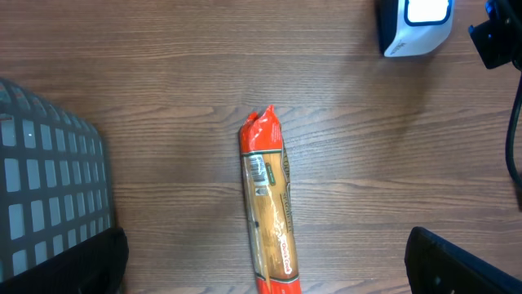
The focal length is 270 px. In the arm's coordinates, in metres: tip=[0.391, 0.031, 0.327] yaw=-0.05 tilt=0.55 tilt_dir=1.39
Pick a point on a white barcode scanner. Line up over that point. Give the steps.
White barcode scanner: pixel (416, 20)
Going straight down, the gripper lands at: (246, 189)
Offset right in the picture ~ 0.251 m
Offset up in the picture ~ 0.254 m
Picture right, in the arm's axes = (cos(yaw), sin(yaw)) = (cos(-0.05), sin(-0.05)) = (0.999, -0.050)
Picture up, in the arm's axes = (-sin(yaw), cos(yaw)) = (0.050, 0.999)
Move = offset right * picture right + offset up * picture up = 0.251 * (0.999, -0.050) + 0.254 * (0.050, 0.999) = (0.263, 0.241) m
Goal = tip + move = (0.391, 0.031) + (0.263, 0.241) = (0.654, 0.272) m
Length of the move = sqrt(0.263**2 + 0.241**2) = 0.357 m
Lined up already (within 0.02 m)? 0.357 >= 0.02, so no
